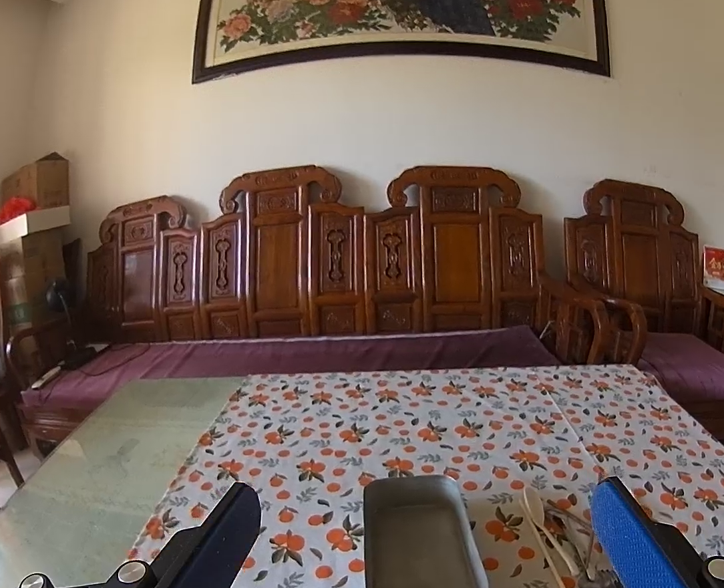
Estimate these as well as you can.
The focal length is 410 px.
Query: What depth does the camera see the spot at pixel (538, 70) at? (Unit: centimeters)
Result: 145.0 centimeters or so.
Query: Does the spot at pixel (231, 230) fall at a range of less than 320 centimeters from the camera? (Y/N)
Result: Y.
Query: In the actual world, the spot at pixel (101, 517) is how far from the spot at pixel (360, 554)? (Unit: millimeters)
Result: Somewhere around 427 millimeters.
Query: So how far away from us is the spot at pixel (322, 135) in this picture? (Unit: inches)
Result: Around 63.6 inches.
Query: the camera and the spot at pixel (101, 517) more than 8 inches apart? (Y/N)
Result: Y.
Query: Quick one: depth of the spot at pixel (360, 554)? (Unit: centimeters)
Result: Roughly 42.4 centimeters.
